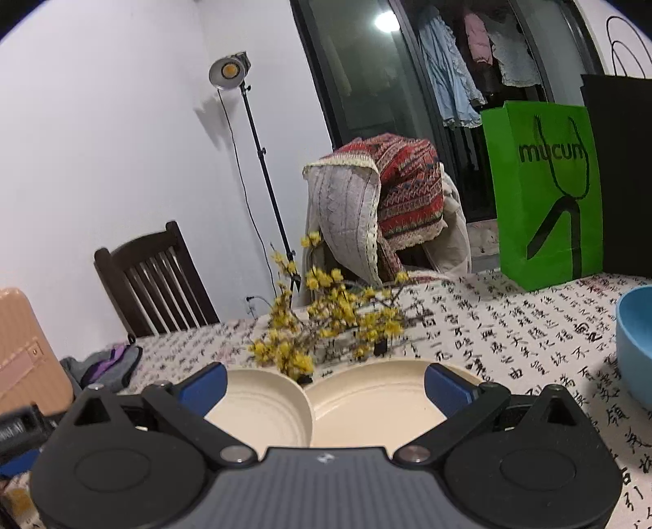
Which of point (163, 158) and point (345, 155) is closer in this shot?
point (345, 155)

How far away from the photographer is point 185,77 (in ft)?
3.98

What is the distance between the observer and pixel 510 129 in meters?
0.31

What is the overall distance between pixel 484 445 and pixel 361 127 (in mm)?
1985

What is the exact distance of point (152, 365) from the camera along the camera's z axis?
0.48 meters

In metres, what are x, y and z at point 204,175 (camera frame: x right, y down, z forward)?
(-0.625, -0.603, 1.371)

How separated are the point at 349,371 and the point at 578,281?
40.3 cm

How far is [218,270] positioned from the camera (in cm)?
139.7

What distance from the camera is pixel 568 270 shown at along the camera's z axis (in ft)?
1.22

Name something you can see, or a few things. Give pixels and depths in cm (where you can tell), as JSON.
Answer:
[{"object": "blue bowl", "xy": [636, 338]}, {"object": "green bag", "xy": [546, 191], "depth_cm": 33.1}]

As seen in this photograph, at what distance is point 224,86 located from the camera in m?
1.22

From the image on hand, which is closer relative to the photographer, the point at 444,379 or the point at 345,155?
the point at 444,379

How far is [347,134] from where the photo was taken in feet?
5.60

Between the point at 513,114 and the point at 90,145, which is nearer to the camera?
the point at 513,114

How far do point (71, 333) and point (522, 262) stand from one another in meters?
0.96

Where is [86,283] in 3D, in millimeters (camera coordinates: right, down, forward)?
(-646, -28, 623)

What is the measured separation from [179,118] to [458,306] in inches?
58.22

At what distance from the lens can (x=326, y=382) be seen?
11.54 inches
